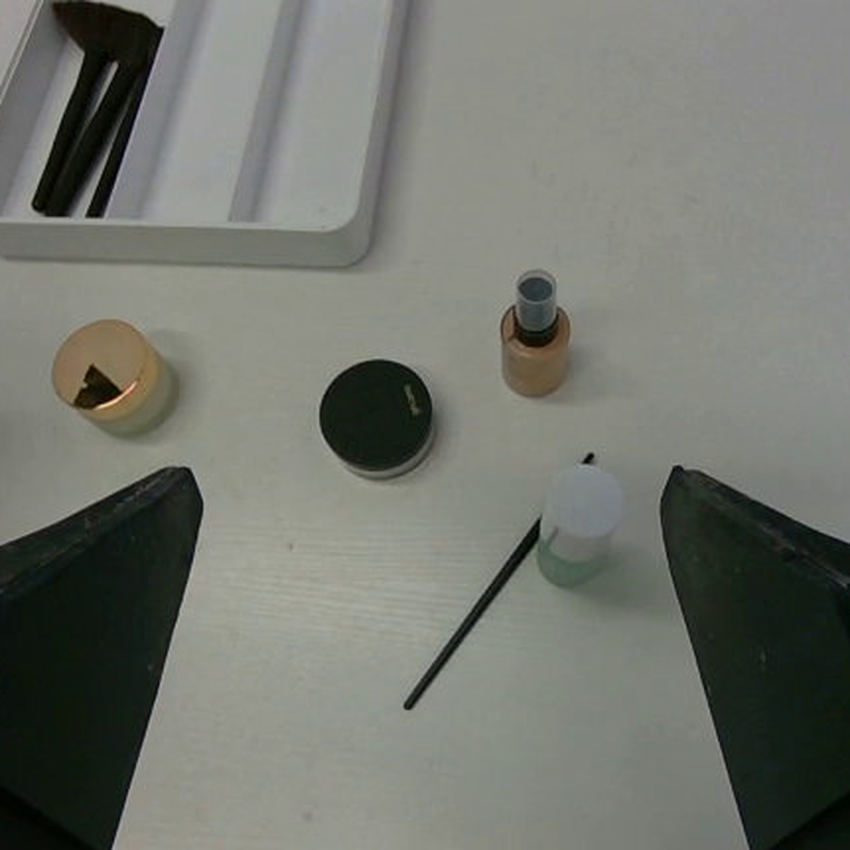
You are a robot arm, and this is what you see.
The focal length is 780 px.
If a tool sits on the right side of the tan bottle at pixel (535, 340) in the camera's view and pushes it sideways, will the tan bottle at pixel (535, 340) move away from the gripper?
No.

After a horizontal flip of this frame, like a selfie preview, where would the white three-compartment tray at pixel (176, 241) appear: left or right?
Right.

Is the white three-compartment tray at pixel (176, 241) neither right of the centre nor in the exact middle of the photo?
Yes.

If this photo were flipped upside down, would the larger black compact at pixel (373, 419) appear above the loose thin brush at pixel (492, 590)?
No.

